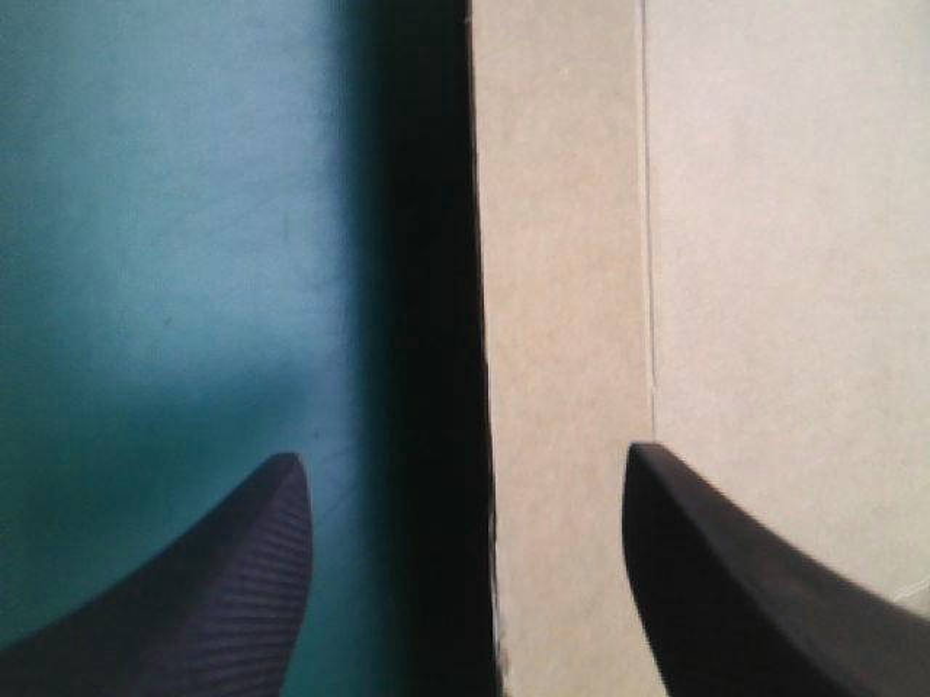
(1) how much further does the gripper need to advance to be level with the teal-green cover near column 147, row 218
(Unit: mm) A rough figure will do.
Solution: 67
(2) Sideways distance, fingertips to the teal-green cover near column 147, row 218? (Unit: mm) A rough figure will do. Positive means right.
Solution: -74
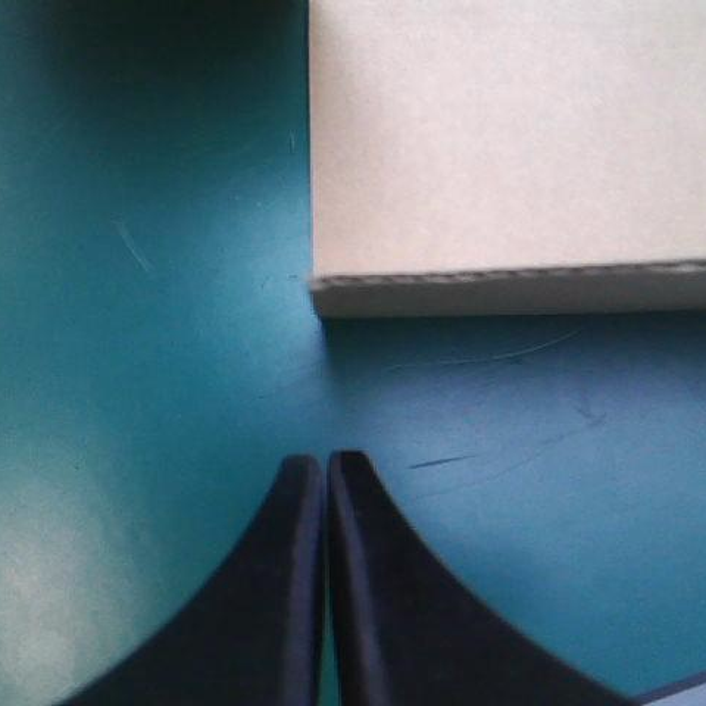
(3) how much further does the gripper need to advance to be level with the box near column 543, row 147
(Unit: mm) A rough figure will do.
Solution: 87
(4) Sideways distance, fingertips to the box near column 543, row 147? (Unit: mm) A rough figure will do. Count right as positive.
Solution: 57
